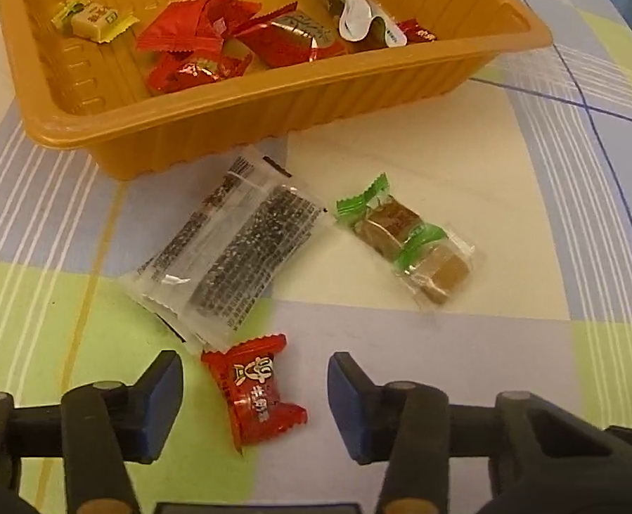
I'd like the distance from the camera to the spot at [490, 155]. Answer in centimeters. -> 28.7 centimeters
Distance of the spot at [612, 331] from the lens? Answer in centimeters. -> 24.0 centimeters
How far off is the spot at [55, 349] from the spot at [272, 434]? Answer in centimeters. -> 8.6 centimeters
Determine the distance from the spot at [612, 331] to the spot at [490, 155]. Answer in centimeters. -> 12.0 centimeters
From the camera, how far is the spot at [524, 10]? Answer in centimeters. -> 26.7 centimeters
